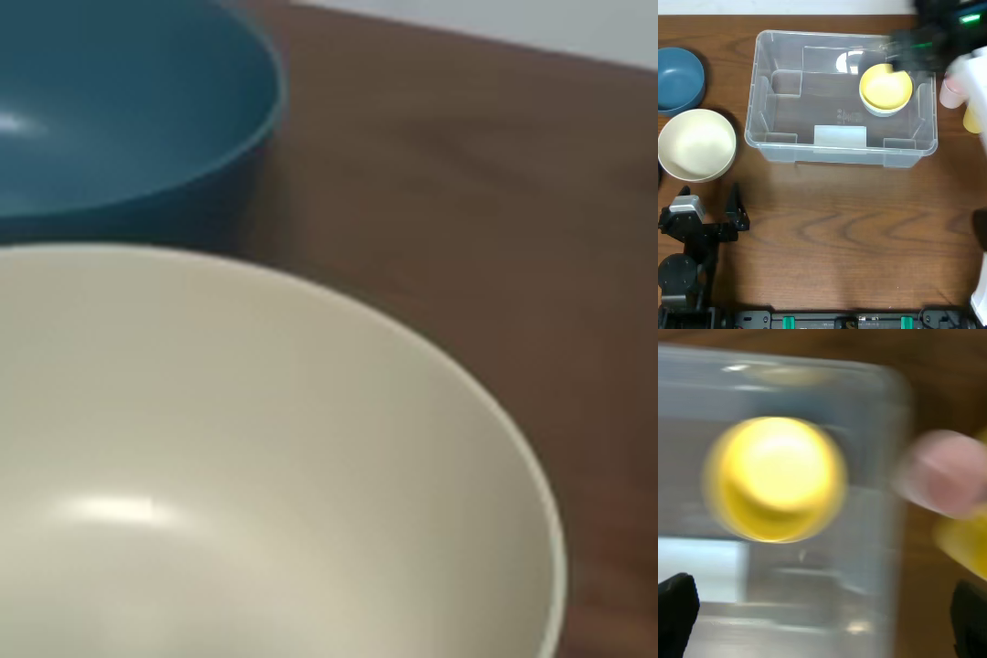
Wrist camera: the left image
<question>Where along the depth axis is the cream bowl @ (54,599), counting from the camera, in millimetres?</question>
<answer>About 320 mm.</answer>
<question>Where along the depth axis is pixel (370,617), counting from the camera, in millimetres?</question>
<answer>About 305 mm.</answer>
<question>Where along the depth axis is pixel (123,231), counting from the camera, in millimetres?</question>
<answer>About 338 mm.</answer>
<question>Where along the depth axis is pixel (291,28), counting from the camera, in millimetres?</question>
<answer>About 600 mm.</answer>
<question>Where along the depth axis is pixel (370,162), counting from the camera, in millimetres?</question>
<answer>About 509 mm.</answer>
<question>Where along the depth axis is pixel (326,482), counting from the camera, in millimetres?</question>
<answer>About 316 mm.</answer>
